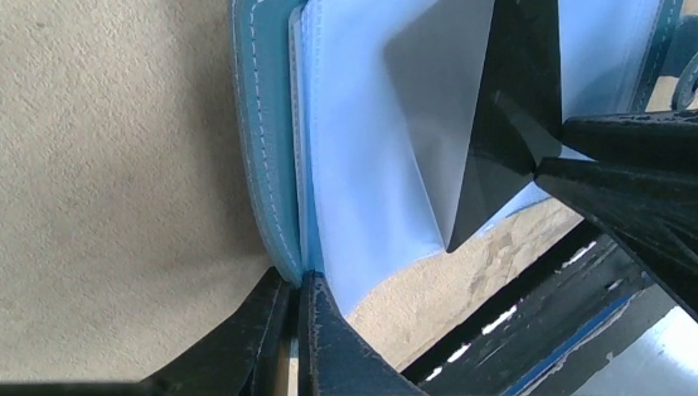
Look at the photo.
<question>Pick the nearer of the point at (51, 266) and the point at (576, 191).</question>
<answer>the point at (51, 266)</answer>
<question>Report the point-to-point distance between the point at (469, 39) and the point at (425, 286). Round it.</question>
<answer>0.10 m</answer>
<question>What is the direct line distance between the point at (576, 191) and the point at (51, 266)? Round it.</question>
<answer>0.15 m</answer>
